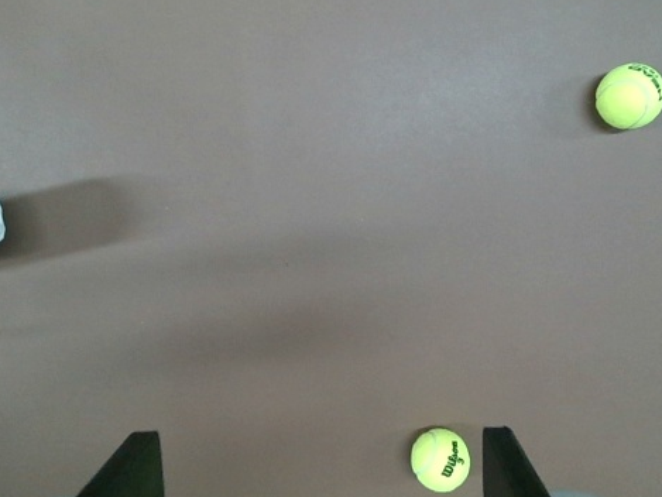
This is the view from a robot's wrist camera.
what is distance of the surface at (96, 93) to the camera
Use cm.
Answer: Approximately 62.4 centimeters.
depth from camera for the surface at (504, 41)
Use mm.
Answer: The depth is 578 millimeters.
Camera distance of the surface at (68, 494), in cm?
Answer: The camera is 71.7 centimeters from the surface at (68, 494).
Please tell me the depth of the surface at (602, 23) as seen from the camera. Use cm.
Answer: Depth: 56.6 centimeters.
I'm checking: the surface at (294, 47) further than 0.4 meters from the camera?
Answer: yes
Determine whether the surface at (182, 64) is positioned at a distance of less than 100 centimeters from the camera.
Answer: yes
